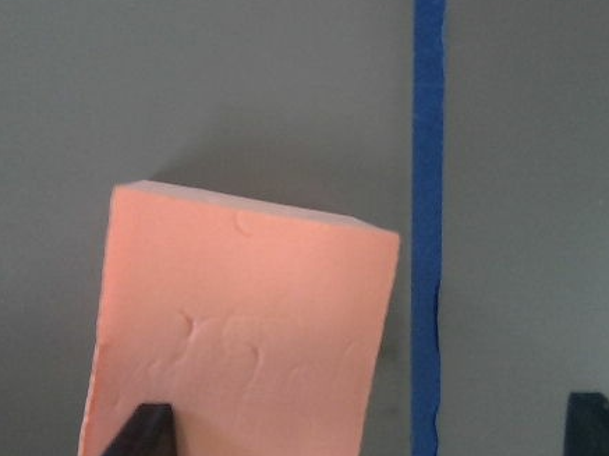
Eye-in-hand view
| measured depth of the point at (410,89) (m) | 0.20 |
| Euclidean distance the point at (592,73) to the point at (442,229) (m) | 0.07 |
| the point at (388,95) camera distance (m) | 0.20 |
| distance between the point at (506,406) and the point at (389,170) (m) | 0.09 |
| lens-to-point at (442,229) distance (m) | 0.20 |
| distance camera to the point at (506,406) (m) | 0.21 |
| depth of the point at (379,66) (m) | 0.20 |
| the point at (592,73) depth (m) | 0.20 |
